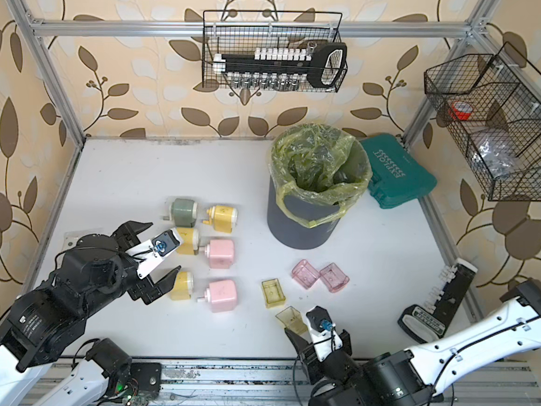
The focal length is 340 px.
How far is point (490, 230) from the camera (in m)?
0.890
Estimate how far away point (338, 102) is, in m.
1.142
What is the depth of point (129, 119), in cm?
121.2
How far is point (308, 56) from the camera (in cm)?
83.3
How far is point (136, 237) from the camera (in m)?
0.586
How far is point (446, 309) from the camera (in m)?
0.850
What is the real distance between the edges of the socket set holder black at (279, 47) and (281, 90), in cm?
11.3
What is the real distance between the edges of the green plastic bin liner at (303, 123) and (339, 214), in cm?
23.9
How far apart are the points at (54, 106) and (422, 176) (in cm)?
119.0
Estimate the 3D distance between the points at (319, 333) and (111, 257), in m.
0.371
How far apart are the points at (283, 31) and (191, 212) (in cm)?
54.8
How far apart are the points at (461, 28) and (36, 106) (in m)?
1.219
